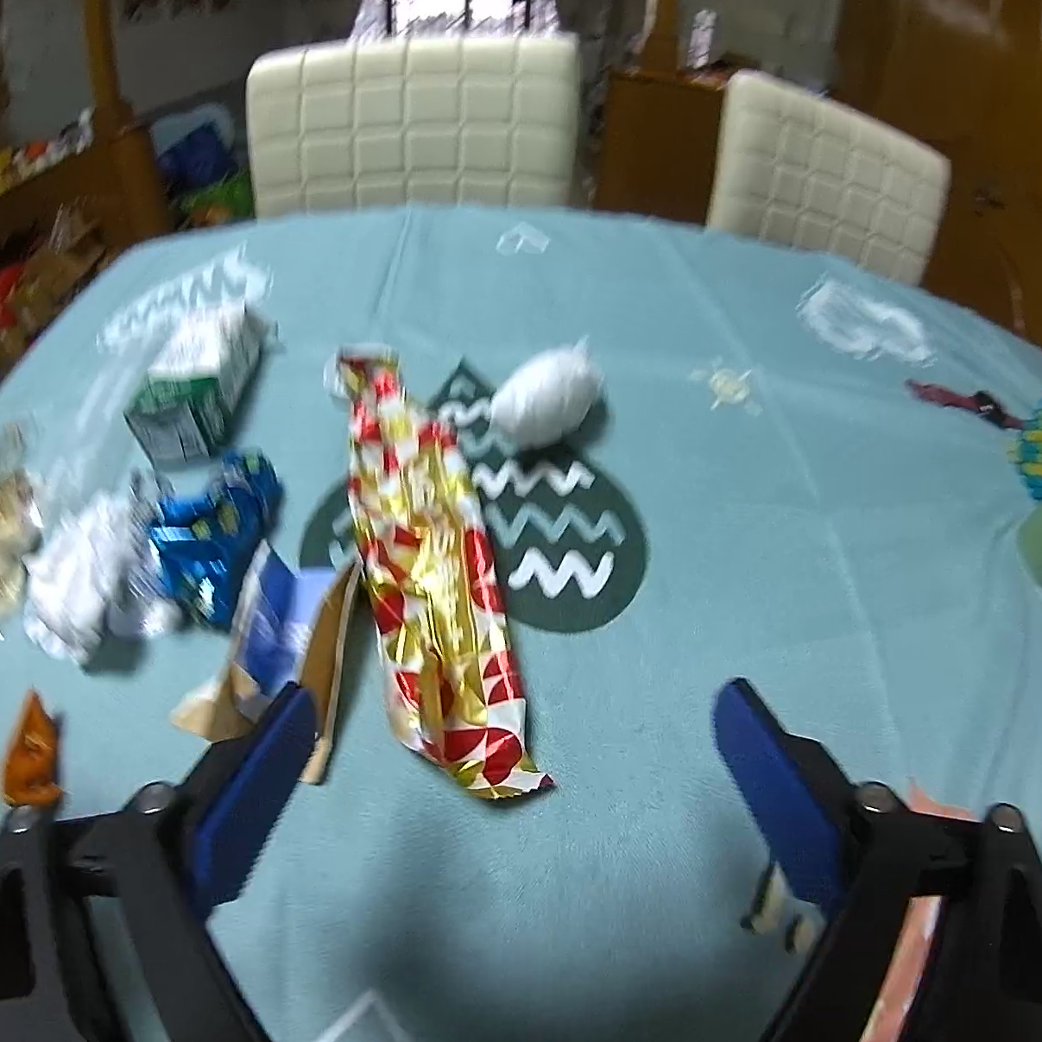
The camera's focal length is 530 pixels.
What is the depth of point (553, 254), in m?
0.383
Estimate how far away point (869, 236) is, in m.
0.540
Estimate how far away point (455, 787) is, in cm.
16.4
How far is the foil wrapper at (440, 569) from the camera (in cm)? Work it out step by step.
True size ≈ 4.7 cm
Endpoints: (367, 589), (492, 556)
Size in the image = sqrt((492 - 367)^2 + (589 - 556)^2) = 129 px
Depth = focal length * true size / size in the image = 530 * 4.7 / 129 = 19.3 cm
